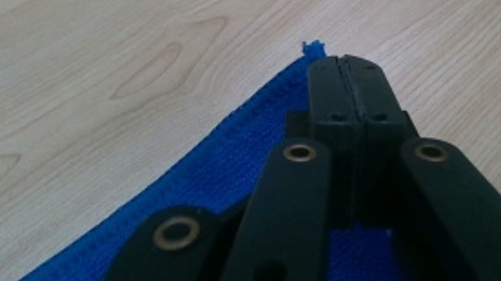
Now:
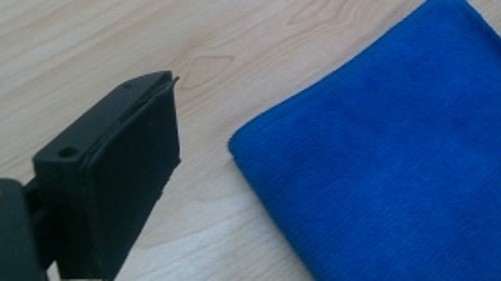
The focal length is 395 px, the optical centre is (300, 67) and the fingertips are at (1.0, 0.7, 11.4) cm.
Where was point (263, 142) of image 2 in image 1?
out of view
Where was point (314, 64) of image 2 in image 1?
[139, 162]
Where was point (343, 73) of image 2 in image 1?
[156, 191]
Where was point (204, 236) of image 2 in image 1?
out of view
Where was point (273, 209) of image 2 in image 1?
out of view
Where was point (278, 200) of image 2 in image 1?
out of view
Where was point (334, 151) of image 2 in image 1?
out of view
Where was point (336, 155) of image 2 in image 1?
out of view
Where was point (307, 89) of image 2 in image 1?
[108, 218]
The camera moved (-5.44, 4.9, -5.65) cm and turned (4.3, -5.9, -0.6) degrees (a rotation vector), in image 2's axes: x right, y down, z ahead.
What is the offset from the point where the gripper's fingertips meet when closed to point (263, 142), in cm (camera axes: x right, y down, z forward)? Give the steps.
Same point in image 1: out of view, so can't triangulate
Depth by eye ≈ 17.0 cm
Right of the camera = (x − centre x) × depth ÷ focal length = (263 − 300) × 17.0 ÷ 395 = -1.6 cm
Down from the camera = (y − centre y) × depth ÷ focal length = (142 − 67) × 17.0 ÷ 395 = 3.2 cm
From the fingertips = (right, down, depth) − fingertips = (-1.6, 3.2, 17.0) − (1.0, 0.7, 11.4) = (-2.6, 2.5, 5.6) cm
Would closing now pinch that exact spot? no
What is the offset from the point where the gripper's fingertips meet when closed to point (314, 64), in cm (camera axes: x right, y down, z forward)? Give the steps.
Same point in image 1: (139, 162)
Lens distortion: small
Corrected for the turn = (139, 162) rotated by (-4.3, 5.9, 0.6) degrees = (181, 188)
Shift in x = 181 − 314 = -133 px
Pixels from centre = 181 − 300 = -119 px
Depth = (focal length × move right − pixels from centre × move ahead) ÷ shift = (395 × (-5.44) − (-119) × (-5.65)) ÷ (-133) = (-2148.8 − 672.35) ÷ (-133) = -2821.15 ÷ (-133) = 21.2 cm
Right of the camera = (x − centre x) × depth ÷ focal length = (314 − 300) × 21.2 ÷ 395 = 0.8 cm
Down from the camera = (y − centre y) × depth ÷ focal length = (64 − 67) × 21.2 ÷ 395 = -0.2 cm
From the fingertips = (right, down, depth) − fingertips = (0.8, -0.2, 21.2) − (1.0, 0.7, 11.4) = (-0.2, -0.9, 9.8) cm
Would closing now pinch that exact spot? no
